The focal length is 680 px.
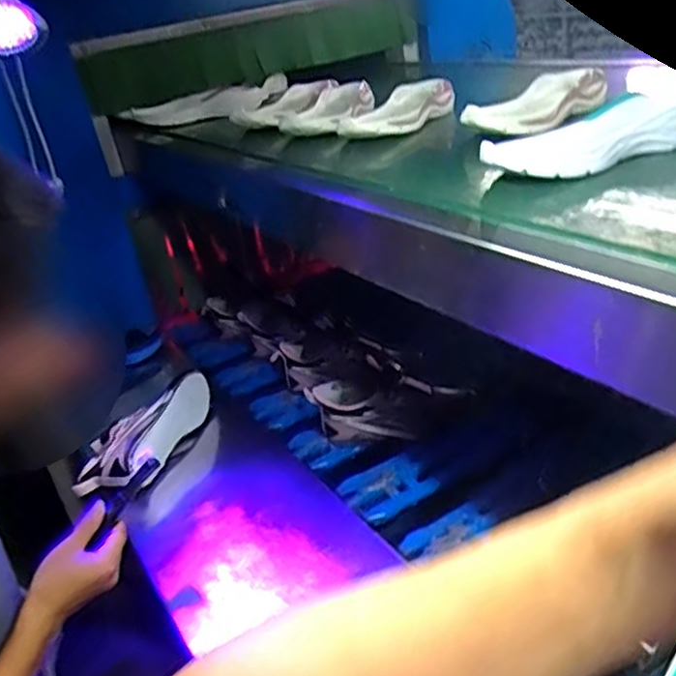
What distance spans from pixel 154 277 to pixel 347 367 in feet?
1.920

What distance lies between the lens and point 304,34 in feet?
4.747

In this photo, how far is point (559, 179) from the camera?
0.620m

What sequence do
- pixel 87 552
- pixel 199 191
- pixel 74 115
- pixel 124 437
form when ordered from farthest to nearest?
pixel 199 191 → pixel 74 115 → pixel 124 437 → pixel 87 552

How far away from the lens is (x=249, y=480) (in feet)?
2.992

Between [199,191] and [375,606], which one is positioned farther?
[199,191]

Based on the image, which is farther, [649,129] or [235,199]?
[235,199]

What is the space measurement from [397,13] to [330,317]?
83.0 centimetres

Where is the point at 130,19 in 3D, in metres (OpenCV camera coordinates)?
(-0.370, -0.566, 1.208)

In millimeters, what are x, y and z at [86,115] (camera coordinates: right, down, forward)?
(-443, -392, 1198)

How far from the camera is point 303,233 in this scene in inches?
60.48

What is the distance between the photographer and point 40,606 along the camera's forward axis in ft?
2.209

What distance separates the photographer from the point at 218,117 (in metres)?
1.307

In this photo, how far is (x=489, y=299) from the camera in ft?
1.785

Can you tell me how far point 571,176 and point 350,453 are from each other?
528 mm

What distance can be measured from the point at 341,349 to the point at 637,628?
34.39 inches

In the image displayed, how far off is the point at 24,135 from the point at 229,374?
1.709ft

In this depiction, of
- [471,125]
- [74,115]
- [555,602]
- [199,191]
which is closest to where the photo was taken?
[555,602]

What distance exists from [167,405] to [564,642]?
0.775 meters

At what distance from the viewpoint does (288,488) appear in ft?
2.829

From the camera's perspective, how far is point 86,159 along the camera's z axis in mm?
1231

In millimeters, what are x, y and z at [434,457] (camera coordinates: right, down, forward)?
(134, 166, 939)

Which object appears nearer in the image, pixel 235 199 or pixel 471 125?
pixel 471 125
